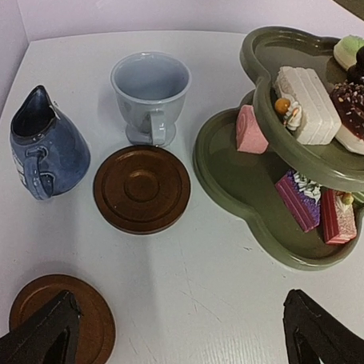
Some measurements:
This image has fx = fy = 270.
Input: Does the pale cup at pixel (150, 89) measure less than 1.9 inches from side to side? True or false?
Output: false
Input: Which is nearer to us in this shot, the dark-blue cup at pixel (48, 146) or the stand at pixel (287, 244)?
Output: the dark-blue cup
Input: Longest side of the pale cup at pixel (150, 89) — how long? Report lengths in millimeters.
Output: 113 millimeters
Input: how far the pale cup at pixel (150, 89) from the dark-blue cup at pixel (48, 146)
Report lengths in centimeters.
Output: 14.4 centimeters
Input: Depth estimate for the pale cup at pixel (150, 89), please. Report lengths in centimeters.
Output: 32.5 centimeters
